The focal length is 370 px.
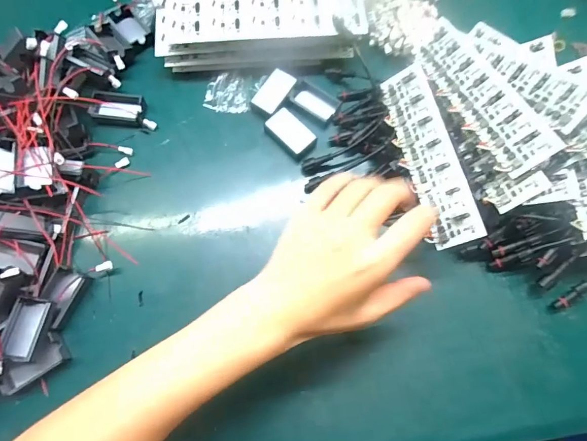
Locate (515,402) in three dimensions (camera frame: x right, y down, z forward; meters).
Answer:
(0.193, 0.159, 0.325)

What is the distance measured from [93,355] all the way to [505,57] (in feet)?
1.535

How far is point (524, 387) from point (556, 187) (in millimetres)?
178

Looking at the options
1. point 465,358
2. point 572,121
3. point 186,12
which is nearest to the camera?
point 572,121

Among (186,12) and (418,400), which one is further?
(186,12)

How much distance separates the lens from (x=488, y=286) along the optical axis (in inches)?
14.22

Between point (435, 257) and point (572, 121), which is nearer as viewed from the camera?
point (572, 121)

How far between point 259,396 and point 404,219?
0.202m

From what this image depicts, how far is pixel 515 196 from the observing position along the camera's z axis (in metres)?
0.306

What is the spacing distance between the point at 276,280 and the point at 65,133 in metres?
0.269

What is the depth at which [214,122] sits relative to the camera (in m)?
0.407

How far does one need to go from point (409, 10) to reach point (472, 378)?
0.378 m

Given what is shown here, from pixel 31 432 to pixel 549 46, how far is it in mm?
531

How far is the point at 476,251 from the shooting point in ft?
1.152

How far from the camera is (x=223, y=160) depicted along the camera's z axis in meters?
0.396

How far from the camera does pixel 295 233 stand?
0.263 m

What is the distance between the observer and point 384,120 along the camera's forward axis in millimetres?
364

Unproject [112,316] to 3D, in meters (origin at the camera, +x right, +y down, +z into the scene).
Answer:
(-0.168, 0.089, 0.346)

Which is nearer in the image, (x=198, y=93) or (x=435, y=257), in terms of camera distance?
(x=435, y=257)

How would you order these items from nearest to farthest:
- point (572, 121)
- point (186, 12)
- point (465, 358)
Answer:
point (572, 121)
point (465, 358)
point (186, 12)

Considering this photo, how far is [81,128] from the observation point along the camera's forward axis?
38.8cm

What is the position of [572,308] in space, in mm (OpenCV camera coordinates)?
(262, 82, 350)

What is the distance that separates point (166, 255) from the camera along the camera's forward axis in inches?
14.36
